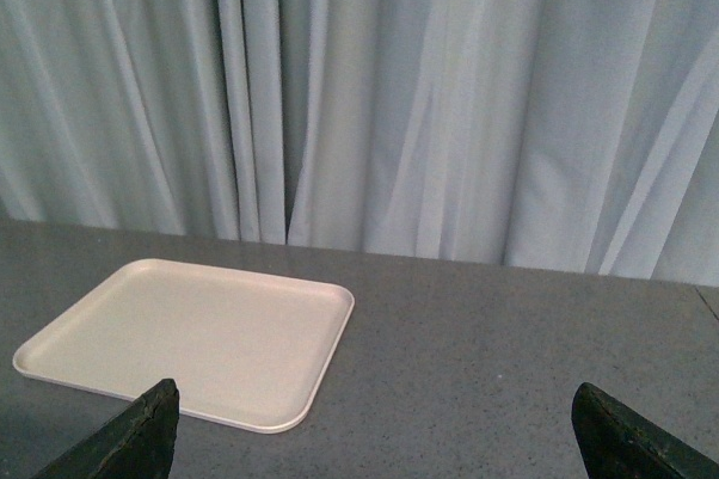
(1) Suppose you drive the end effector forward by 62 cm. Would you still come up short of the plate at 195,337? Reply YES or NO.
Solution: NO
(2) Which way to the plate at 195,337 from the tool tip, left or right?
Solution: Left
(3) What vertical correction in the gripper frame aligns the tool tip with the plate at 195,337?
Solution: 22.8 cm down
